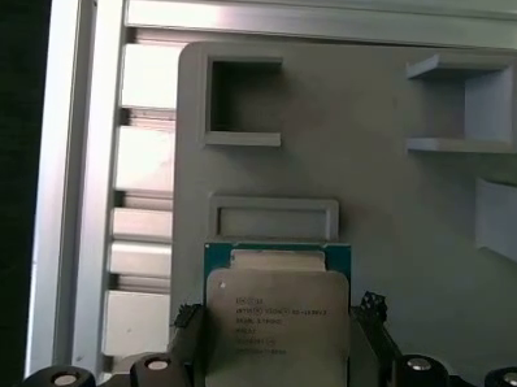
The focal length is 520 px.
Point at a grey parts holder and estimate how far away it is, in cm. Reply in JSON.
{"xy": [476, 85], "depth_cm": 22.8}
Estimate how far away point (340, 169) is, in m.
0.240
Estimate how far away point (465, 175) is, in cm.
23.9
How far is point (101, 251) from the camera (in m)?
0.248
